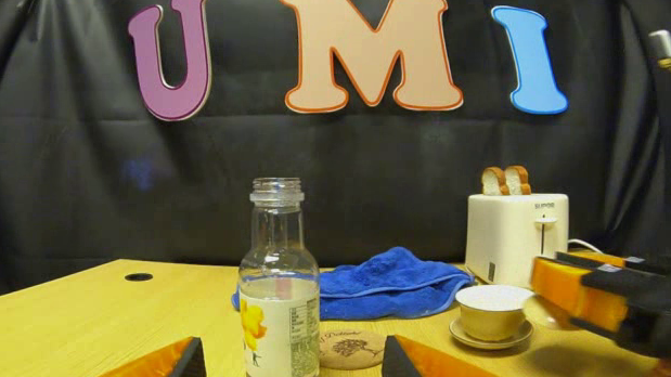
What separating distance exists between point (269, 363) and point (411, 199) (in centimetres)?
46.1

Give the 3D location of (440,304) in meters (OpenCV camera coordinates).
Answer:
(0.143, 0.172, 0.421)

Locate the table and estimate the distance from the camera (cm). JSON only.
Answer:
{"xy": [33, 338], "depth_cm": 25.9}

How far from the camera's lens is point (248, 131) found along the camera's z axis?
614mm

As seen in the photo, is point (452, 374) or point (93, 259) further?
point (93, 259)

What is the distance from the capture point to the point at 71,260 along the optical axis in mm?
600

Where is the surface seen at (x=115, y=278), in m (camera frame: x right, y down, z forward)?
(-0.413, 0.198, 0.541)

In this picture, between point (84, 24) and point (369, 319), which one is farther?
point (84, 24)

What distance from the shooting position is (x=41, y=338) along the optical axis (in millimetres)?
265

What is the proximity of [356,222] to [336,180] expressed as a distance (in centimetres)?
9.4

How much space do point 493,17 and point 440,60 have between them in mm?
196

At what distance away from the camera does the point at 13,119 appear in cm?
56.4

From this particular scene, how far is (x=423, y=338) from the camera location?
352 millimetres

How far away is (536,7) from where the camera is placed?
60.3 cm

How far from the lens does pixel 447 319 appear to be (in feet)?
1.309

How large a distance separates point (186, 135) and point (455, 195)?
53.1cm

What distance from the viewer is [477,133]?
0.638 m

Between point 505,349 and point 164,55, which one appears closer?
point 505,349
